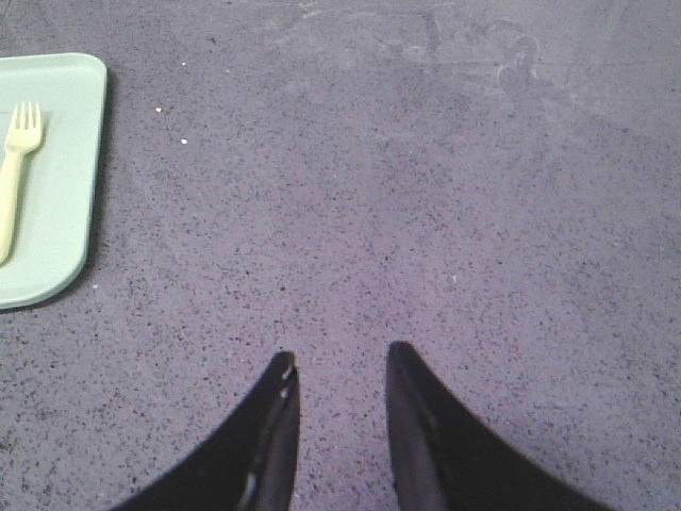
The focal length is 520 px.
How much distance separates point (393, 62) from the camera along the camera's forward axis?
50.8cm

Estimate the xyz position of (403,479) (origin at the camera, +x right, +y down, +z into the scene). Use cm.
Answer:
(1.2, 4.3, 9.6)

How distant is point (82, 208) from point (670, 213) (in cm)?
42.9

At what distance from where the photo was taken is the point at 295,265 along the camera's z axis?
35.0 centimetres

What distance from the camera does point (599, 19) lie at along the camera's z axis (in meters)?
0.576

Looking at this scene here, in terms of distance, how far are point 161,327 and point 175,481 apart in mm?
265

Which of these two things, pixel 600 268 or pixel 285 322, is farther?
pixel 600 268

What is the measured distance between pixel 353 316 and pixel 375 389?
4.8 centimetres

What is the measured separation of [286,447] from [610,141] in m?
0.445

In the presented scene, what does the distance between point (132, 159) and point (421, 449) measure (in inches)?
15.19

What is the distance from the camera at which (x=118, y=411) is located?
28.5 centimetres

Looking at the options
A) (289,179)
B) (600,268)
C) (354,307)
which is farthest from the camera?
(289,179)

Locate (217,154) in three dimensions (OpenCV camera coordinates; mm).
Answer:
(-95, -70, 416)

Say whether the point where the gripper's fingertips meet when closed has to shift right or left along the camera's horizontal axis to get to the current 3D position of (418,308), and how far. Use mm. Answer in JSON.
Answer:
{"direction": "right", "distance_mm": 49}

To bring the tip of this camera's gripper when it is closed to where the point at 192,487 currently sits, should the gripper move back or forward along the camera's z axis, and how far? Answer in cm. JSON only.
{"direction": "back", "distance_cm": 5.0}

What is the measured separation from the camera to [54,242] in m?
0.352

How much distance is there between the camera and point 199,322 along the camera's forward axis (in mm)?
321

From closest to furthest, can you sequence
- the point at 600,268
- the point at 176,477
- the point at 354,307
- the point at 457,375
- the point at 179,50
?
the point at 176,477
the point at 457,375
the point at 354,307
the point at 600,268
the point at 179,50

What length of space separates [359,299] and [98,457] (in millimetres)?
168

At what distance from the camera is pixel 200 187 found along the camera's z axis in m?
0.392

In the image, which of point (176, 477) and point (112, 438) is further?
point (112, 438)

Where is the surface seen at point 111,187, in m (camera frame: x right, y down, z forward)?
(-0.167, -0.041, 0.389)

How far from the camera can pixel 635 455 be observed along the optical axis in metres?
0.280

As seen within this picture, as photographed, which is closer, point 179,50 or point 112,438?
point 112,438

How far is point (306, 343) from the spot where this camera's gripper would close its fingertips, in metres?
0.201

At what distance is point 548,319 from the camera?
0.331 meters

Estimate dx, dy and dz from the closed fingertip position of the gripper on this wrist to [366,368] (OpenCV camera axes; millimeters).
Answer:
(14, 41, 189)
